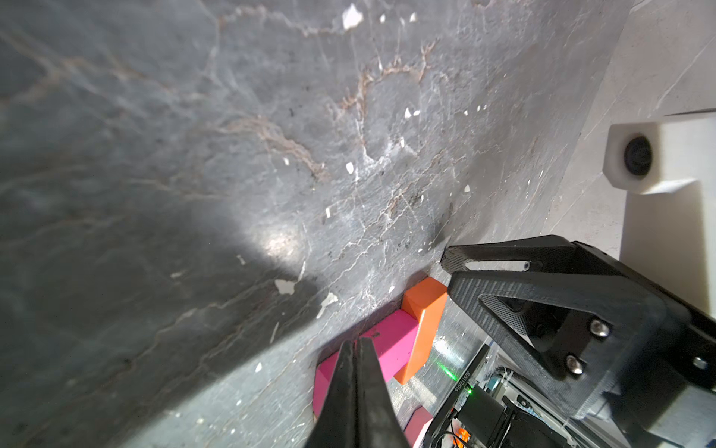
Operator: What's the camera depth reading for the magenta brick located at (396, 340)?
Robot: 5.0 in
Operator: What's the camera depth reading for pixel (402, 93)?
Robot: 3.2 in
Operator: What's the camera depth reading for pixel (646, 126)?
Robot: 4.6 in
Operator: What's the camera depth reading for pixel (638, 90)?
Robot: 14.9 in
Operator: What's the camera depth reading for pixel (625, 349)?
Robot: 4.0 in
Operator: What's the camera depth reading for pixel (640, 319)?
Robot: 3.8 in
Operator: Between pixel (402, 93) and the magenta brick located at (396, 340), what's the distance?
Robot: 4.2 in
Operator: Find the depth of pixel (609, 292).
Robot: 4.0 in
